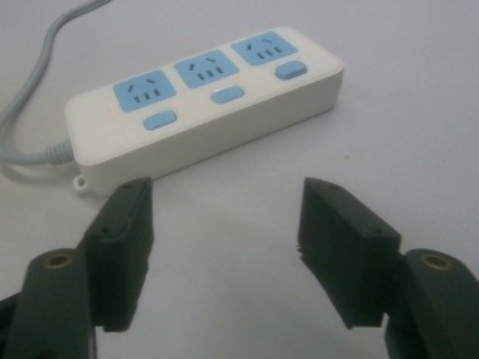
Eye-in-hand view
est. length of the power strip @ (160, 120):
16.4 centimetres.
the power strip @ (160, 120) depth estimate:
18.2 centimetres.
